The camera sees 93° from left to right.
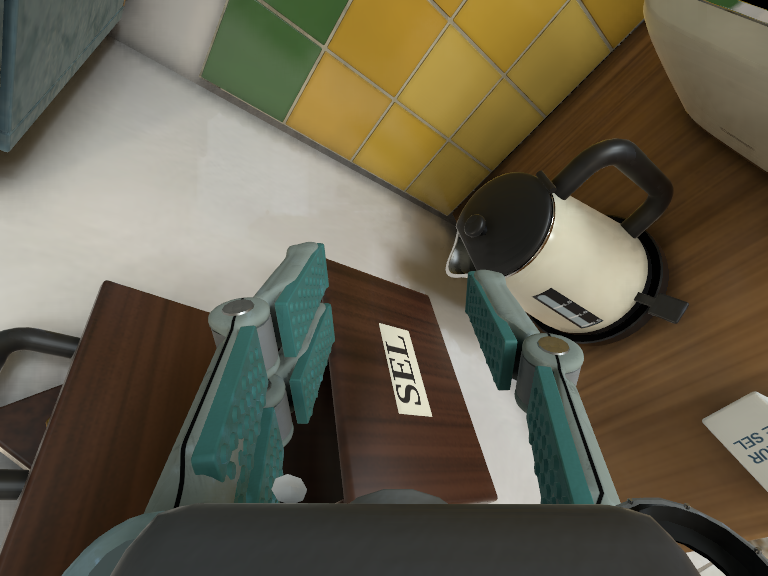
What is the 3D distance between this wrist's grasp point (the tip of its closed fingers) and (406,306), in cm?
13.6

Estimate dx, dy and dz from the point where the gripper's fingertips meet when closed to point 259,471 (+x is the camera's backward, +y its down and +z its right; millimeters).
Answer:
(51, 31, -33)

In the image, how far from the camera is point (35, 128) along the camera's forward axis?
0.31m

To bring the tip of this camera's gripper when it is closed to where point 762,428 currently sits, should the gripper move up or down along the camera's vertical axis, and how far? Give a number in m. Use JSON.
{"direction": "down", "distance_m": 0.108}

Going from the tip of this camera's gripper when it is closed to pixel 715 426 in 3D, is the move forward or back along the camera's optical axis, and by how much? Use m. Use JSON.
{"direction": "forward", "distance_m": 0.195}

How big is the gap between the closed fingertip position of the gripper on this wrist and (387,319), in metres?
0.11

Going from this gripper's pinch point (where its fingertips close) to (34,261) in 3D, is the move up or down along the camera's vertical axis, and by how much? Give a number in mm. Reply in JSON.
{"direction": "up", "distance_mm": 27}

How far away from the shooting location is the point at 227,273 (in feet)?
1.12

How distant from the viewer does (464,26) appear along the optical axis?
1.672 feet

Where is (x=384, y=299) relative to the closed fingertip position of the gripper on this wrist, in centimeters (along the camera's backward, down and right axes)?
(-12.4, -0.2, -0.5)

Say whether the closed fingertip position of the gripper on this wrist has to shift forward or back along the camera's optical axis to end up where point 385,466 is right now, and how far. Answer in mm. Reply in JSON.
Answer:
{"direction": "forward", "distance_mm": 41}

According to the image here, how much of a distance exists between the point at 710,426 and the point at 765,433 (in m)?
0.04

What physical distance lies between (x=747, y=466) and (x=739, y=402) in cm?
5.2

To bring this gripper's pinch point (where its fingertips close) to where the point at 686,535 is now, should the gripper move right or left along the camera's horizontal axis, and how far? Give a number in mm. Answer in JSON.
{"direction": "right", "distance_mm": 29}

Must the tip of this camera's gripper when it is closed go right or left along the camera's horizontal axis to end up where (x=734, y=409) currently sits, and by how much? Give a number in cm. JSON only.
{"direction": "right", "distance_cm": 30.2}

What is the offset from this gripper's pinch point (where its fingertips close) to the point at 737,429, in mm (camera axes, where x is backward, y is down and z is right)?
(-184, 113, 300)

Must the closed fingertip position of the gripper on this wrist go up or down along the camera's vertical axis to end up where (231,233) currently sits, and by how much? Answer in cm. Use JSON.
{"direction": "up", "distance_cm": 6.5}

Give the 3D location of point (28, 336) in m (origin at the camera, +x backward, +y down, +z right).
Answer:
(-0.188, 0.025, -0.183)

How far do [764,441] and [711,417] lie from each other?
35 millimetres

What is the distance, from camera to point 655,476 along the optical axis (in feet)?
1.30
